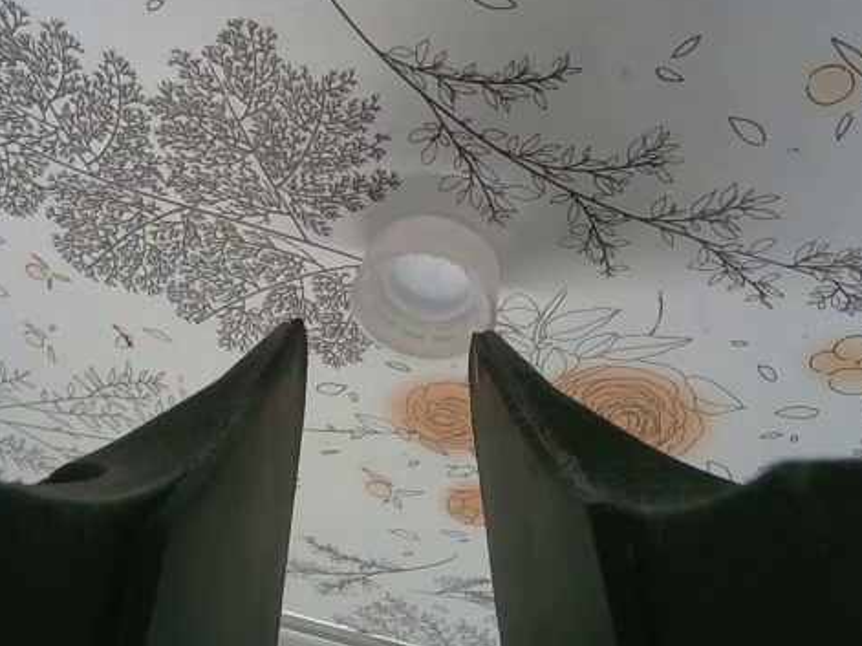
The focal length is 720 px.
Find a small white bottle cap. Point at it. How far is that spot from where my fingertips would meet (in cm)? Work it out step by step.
Where the fingertips would meet: at (386, 340), depth ≈ 14.9 cm
Small white bottle cap: at (425, 286), depth ≈ 16.1 cm
Ahead = object depth - fingertip depth = 16.1 - 14.9 = 1.2 cm
Right of the fingertips ≈ 0.8 cm
Down from the fingertips ≈ -1.1 cm
Total distance = √(ahead² + right² + down²) = √(1.2² + 0.8² + (-1.1)²) = 1.8 cm
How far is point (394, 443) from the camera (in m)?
0.202
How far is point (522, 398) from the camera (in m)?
0.102
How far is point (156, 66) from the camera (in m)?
0.145
